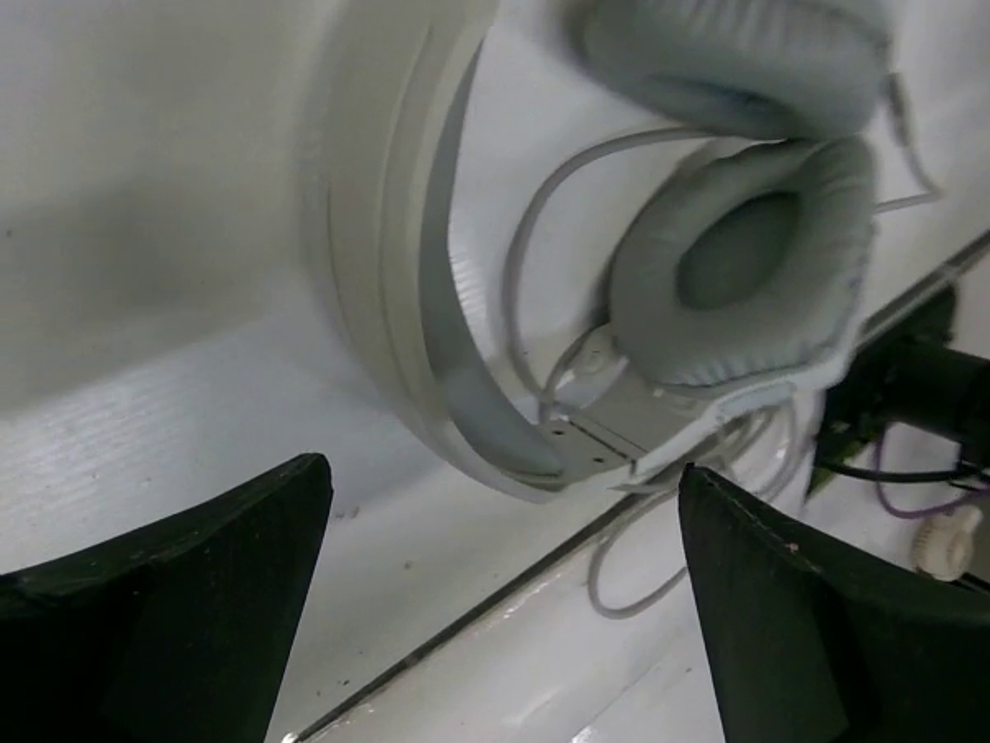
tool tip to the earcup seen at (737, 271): 14 cm
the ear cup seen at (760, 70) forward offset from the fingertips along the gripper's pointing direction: 10 cm
